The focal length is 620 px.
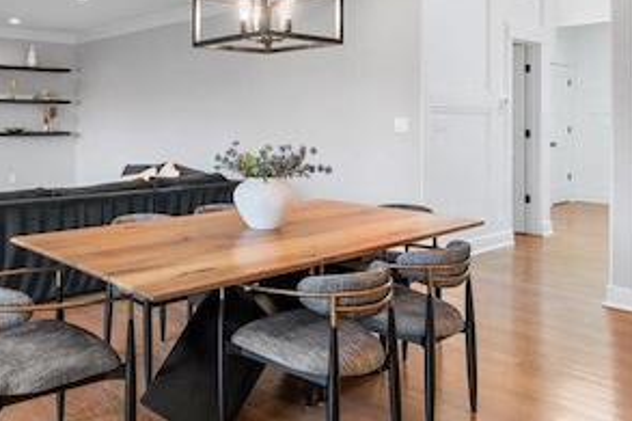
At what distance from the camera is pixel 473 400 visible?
3013mm

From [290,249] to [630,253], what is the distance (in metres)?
3.02

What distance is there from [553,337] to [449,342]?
25.0 inches

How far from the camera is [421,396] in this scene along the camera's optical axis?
3154 millimetres

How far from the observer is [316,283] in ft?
7.28

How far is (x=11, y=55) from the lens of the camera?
797 cm

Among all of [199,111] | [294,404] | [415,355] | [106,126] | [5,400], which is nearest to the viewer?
[5,400]

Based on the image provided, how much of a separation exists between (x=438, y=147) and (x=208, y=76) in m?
2.70

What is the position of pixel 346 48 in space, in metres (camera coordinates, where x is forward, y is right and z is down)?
(5.86, 0.25, -1.51)

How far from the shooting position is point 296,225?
317 cm

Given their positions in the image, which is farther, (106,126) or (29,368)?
(106,126)

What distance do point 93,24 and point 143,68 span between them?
3.29 feet

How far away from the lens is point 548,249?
22.0 feet

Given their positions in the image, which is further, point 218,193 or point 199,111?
point 199,111

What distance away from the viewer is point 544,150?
7.45 metres

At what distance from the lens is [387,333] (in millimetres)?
2589

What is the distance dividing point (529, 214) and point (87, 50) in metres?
6.09

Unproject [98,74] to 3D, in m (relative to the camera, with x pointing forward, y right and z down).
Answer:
(8.39, -3.11, -1.94)

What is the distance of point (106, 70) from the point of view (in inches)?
324

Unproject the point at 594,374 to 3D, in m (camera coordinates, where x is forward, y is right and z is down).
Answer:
(3.61, 1.29, 0.76)

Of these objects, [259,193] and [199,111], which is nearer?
[259,193]

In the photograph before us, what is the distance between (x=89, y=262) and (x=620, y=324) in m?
3.48

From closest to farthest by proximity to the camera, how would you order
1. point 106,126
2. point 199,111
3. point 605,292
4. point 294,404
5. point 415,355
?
1. point 294,404
2. point 415,355
3. point 605,292
4. point 199,111
5. point 106,126
